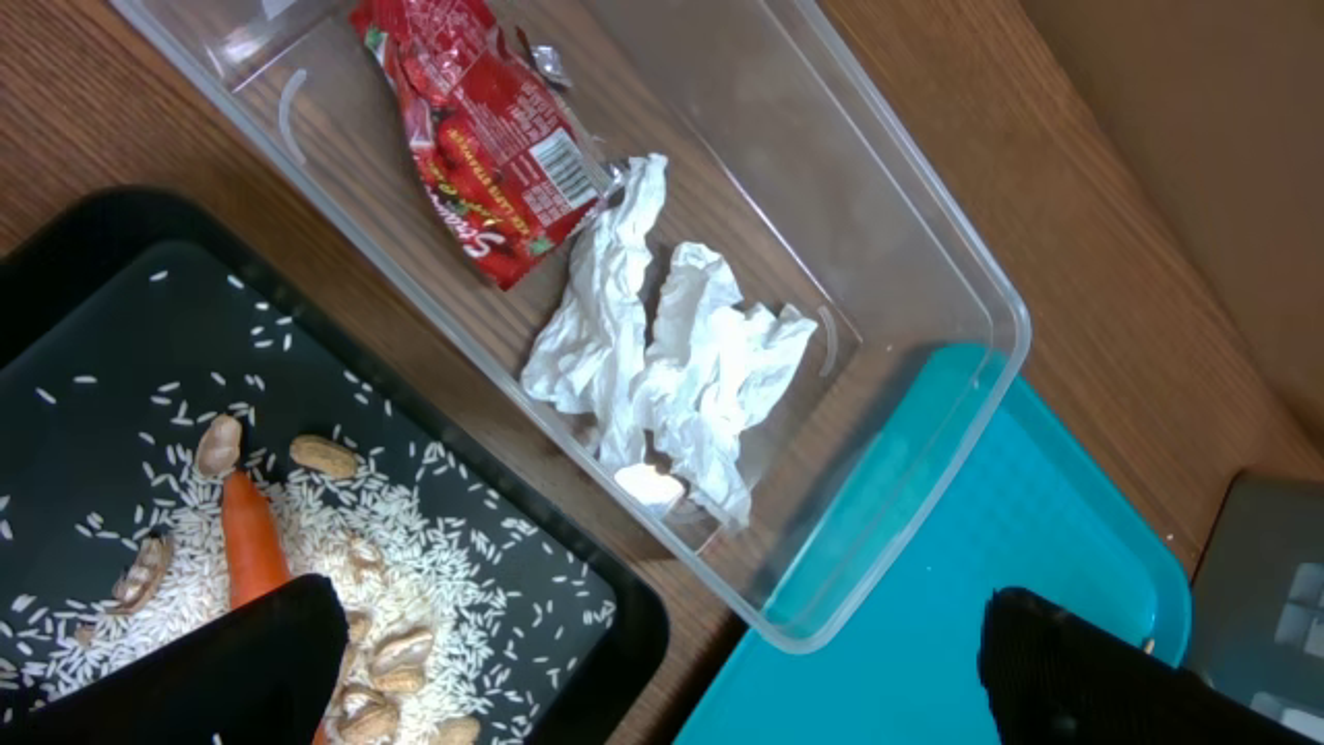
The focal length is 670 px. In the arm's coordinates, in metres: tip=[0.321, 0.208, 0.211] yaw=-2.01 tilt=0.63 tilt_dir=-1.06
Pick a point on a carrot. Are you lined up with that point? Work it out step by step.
Carrot: at (255, 557)
Spot straight below the gripper: (466, 470)
Gap right in the picture ~ -0.077 m
Gap up in the picture ~ -0.029 m
Picture right, in the arm's axes = (cos(yaw), sin(yaw)) = (cos(-2.01), sin(-2.01)) = (-0.425, -0.905)
Picture up, in the arm's axes = (-sin(yaw), cos(yaw)) = (0.905, -0.425)
Move = gap right * picture right + gap up * picture up = -0.077 * (-0.425, -0.905) + (-0.029) * (0.905, -0.425) = (0.006, 0.082) m
Goal = tip + move = (0.321, 0.208) + (0.006, 0.082) = (0.327, 0.290) m
Distance to move = sqrt(0.006**2 + 0.082**2) = 0.082 m
Lined up (within 0.02 m)? 0.082 >= 0.02, so no
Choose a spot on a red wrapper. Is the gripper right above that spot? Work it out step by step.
Red wrapper: at (499, 158)
Spot straight below the gripper: (466, 470)
Gap right in the picture ~ 0.007 m
Gap up in the picture ~ 0.131 m
Picture right, in the arm's axes = (cos(yaw), sin(yaw)) = (cos(-2.01), sin(-2.01)) = (-0.425, -0.905)
Picture up, in the arm's axes = (-sin(yaw), cos(yaw)) = (0.905, -0.425)
Move = gap right * picture right + gap up * picture up = 0.007 * (-0.425, -0.905) + 0.131 * (0.905, -0.425) = (0.116, -0.062) m
Goal = tip + move = (0.321, 0.208) + (0.116, -0.062) = (0.437, 0.146) m
Distance to move = sqrt(0.116**2 + (-0.062)**2) = 0.132 m
Lined up (within 0.02 m)? 0.132 >= 0.02, so no
